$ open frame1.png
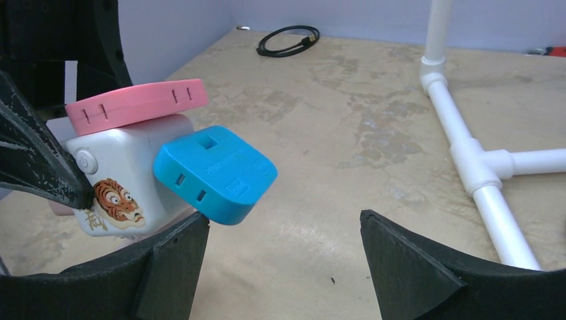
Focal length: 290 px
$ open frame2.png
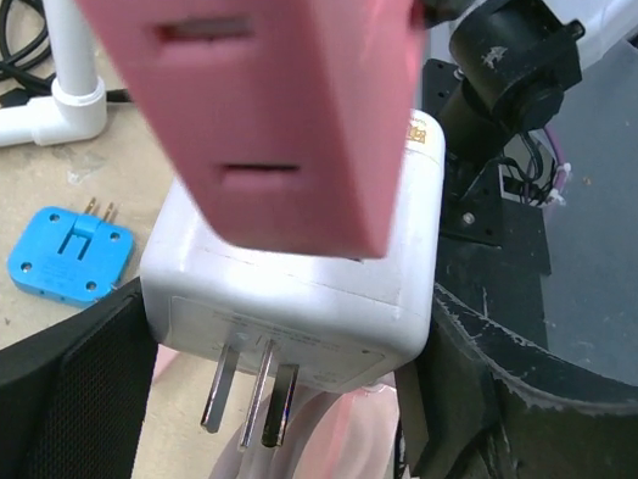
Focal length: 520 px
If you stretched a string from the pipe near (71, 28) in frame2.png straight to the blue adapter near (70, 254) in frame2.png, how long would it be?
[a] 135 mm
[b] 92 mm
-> a
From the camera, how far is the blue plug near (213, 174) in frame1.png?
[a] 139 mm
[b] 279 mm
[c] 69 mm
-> a
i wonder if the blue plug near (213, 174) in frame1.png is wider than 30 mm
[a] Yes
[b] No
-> a
